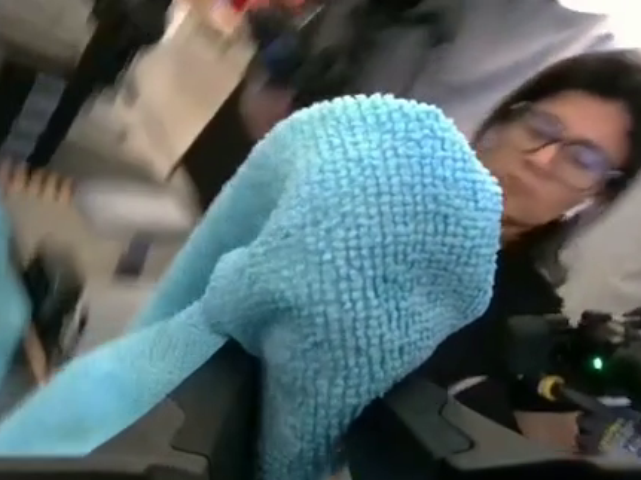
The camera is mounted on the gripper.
How far are you from the turquoise microfiber towel at (332,268)? Measure from the fingertips. Use a full sentence. -> Measured from the fingertips, the turquoise microfiber towel at (332,268) is 38 mm away.
